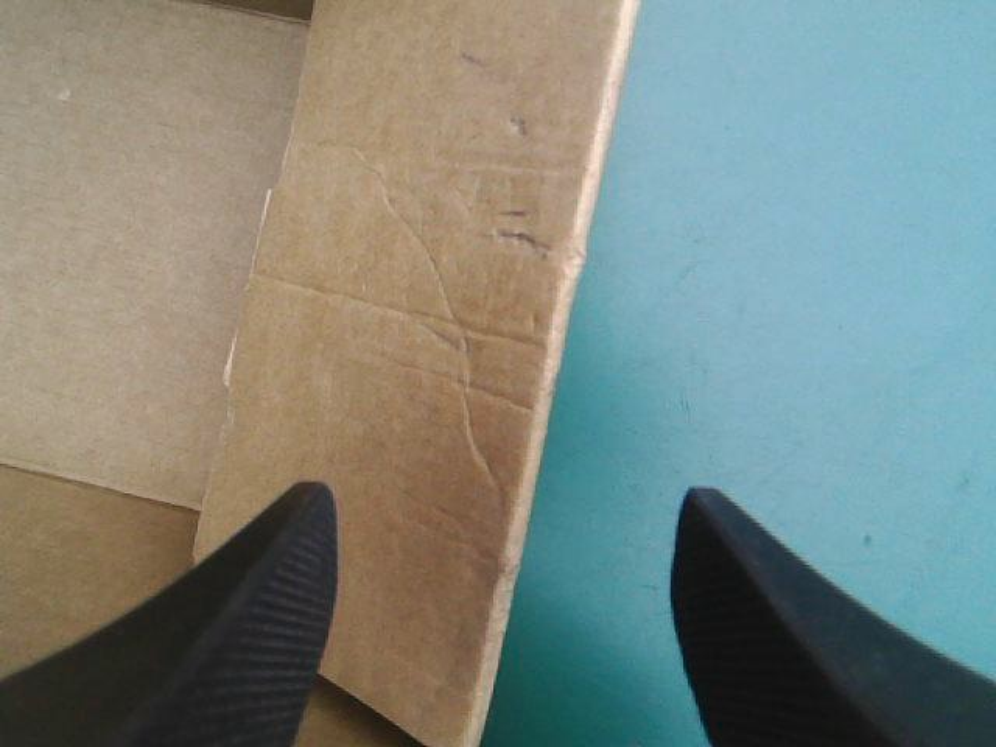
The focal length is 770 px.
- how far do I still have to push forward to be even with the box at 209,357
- Something like 0.151 metres.
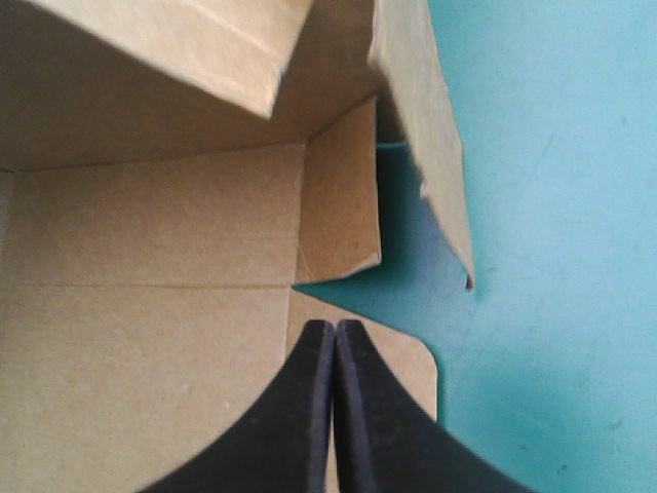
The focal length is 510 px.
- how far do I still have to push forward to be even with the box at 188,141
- Something like 0.236 metres.
